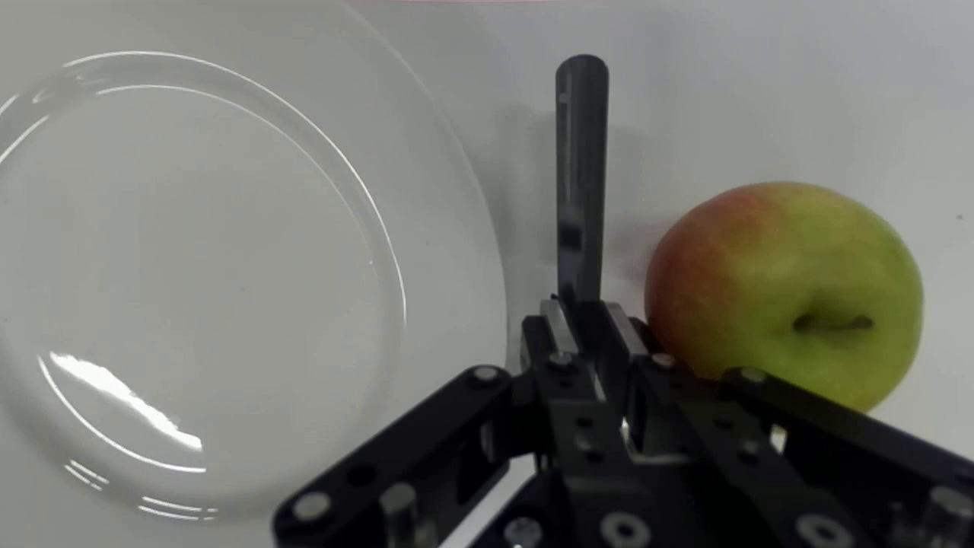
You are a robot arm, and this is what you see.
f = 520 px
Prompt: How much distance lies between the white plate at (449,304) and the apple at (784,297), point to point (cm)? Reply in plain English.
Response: Going straight from the white plate at (449,304) to the apple at (784,297) covers 11.0 centimeters.

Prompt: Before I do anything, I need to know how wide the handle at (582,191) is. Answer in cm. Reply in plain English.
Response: The width of the handle at (582,191) is 1.5 centimeters.

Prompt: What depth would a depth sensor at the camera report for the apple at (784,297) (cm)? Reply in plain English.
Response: The range from the camera to the apple at (784,297) is 12.7 centimeters.

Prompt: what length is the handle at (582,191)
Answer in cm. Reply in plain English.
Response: End to end, the handle at (582,191) spans about 7.7 centimeters.

